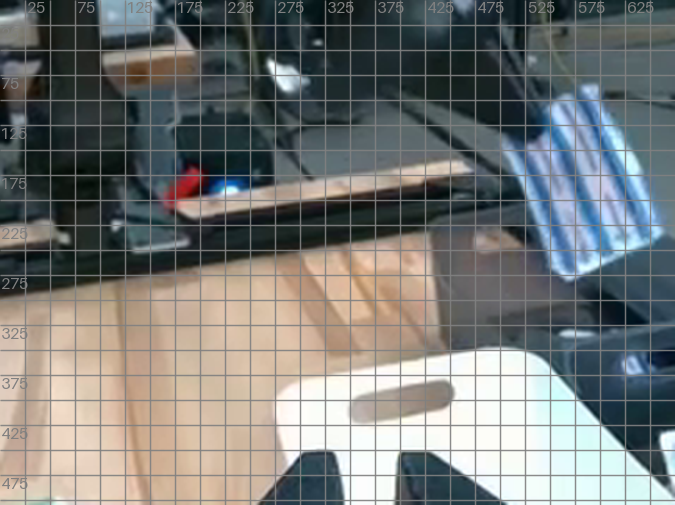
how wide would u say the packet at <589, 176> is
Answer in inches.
2.0 inches, roughly.

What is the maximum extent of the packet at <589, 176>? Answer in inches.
Probably 3.2 inches.

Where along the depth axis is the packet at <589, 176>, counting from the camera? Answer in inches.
That's 16.2 inches.

